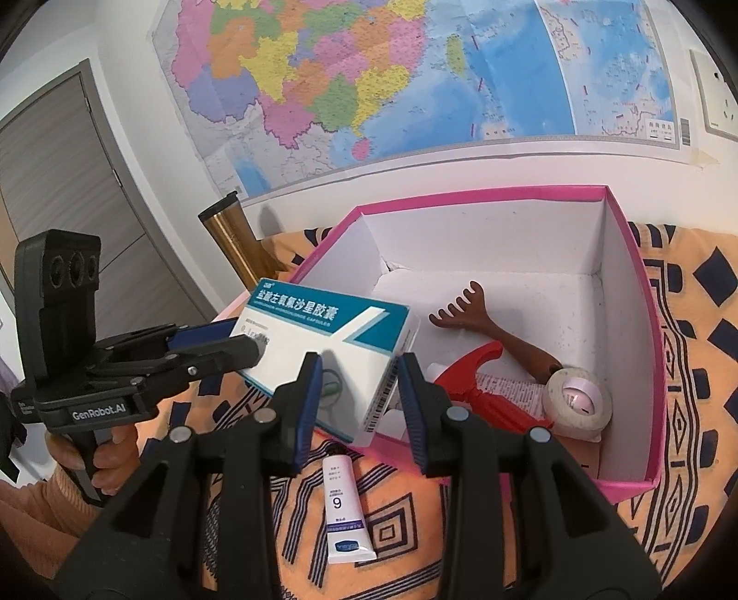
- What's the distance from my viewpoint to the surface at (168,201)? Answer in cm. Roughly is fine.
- Around 100 cm.
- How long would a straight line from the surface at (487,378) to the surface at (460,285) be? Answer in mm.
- Around 148 mm.
